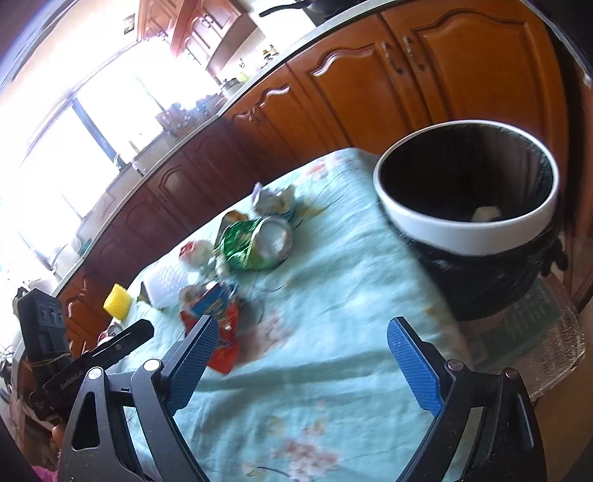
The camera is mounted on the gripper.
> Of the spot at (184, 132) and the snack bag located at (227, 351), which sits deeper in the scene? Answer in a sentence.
Between the spot at (184, 132) and the snack bag located at (227, 351), the object deeper in the scene is the spot at (184, 132).
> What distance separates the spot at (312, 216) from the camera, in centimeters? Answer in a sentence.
The spot at (312, 216) lies at roughly 28.4 centimeters from the camera.
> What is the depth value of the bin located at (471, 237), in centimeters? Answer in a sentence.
In camera coordinates, the bin located at (471, 237) has a depth of 12.6 centimeters.
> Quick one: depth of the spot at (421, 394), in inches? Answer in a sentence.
The range from the camera to the spot at (421, 394) is 2.7 inches.
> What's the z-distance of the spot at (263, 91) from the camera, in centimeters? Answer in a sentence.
Looking through the camera, the spot at (263, 91) is about 92.6 centimeters away.
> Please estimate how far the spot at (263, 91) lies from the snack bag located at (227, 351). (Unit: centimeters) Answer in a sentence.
In the real scene, the spot at (263, 91) and the snack bag located at (227, 351) are separated by 117.4 centimeters, point to point.
